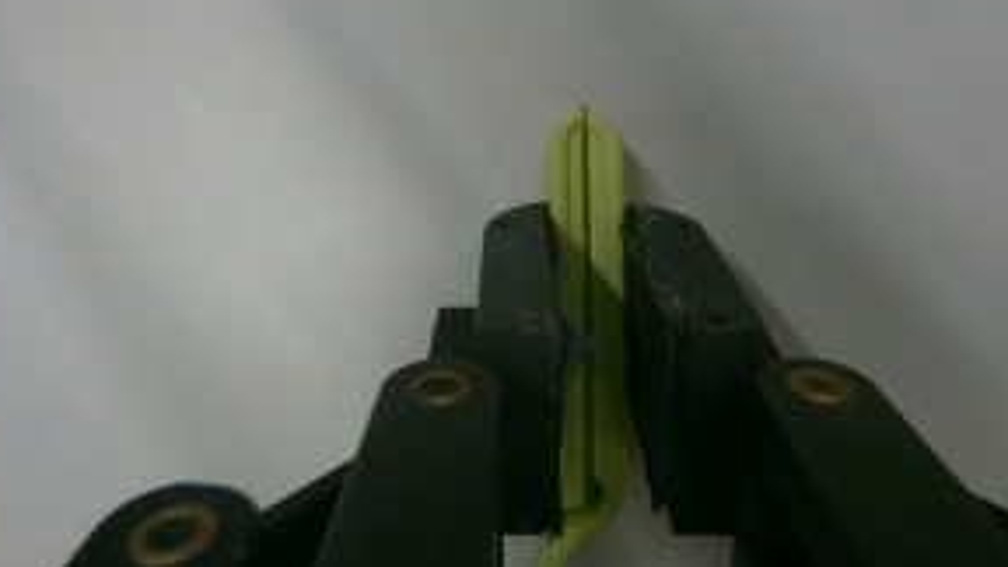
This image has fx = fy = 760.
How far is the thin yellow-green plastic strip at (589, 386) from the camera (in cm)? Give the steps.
Real size ≈ 4.8 cm
Opposite edges: (585, 545), (597, 122)
Size in the image = sqrt((597 - 585)^2 + (545 - 122)^2) = 423 px
Depth = focal length * real size / size in the image = 760 * 4.8 / 423 = 8.6 cm
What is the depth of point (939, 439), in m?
0.111
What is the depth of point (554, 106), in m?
0.122
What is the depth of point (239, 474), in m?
0.110
